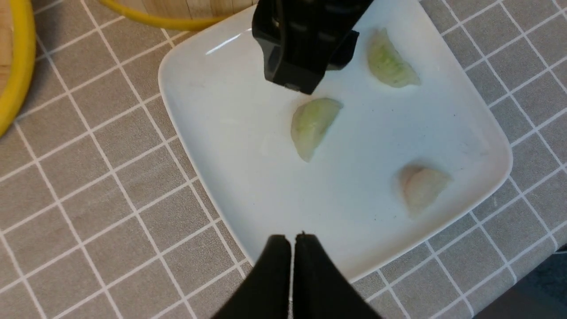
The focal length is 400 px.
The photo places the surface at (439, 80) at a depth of 35.3 cm.
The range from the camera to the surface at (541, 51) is 37.3 cm.
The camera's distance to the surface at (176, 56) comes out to 32.0 cm.
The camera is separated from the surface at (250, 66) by 34.2 cm.
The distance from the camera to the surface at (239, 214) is 31.7 cm.
